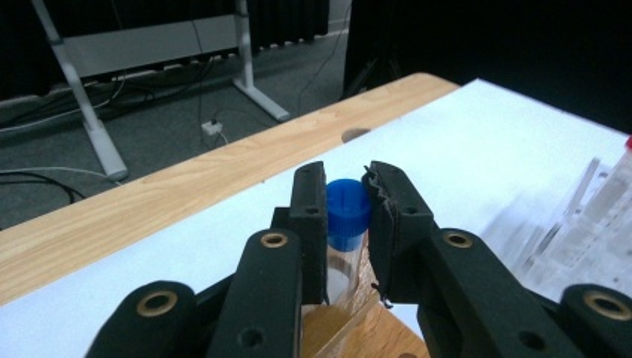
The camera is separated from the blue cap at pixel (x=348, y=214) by 8.7 cm.
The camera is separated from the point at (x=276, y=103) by 167.6 cm.
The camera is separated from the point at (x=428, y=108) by 42.8 cm.
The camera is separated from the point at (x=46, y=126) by 143.2 cm.
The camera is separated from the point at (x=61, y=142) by 135.0 cm.
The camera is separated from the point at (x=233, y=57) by 212.3 cm.
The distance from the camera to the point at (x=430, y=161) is 33.5 cm.
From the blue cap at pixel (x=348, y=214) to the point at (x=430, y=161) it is 27.3 cm.
